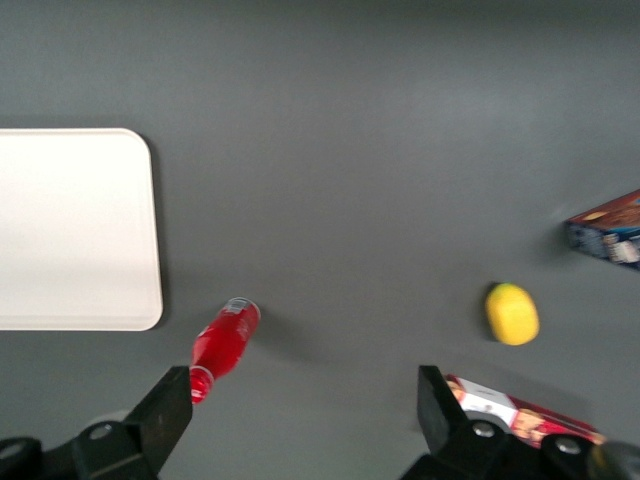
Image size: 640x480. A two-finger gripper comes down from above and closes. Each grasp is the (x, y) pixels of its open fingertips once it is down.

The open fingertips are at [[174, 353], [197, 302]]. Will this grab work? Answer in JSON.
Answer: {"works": false, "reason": "misses"}

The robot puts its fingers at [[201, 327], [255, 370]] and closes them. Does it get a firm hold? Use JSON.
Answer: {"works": false, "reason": "misses"}

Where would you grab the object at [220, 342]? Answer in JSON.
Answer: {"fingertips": [[185, 351], [238, 380]]}

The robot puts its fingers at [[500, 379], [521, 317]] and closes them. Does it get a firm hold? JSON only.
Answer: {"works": false, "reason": "finger_hits_object"}

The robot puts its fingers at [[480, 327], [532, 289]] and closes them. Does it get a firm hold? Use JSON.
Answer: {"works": true}

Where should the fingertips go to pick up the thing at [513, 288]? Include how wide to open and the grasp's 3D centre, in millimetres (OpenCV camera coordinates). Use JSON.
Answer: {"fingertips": [[494, 343], [519, 280]], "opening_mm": 89, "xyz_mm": [234, 92, 493]}

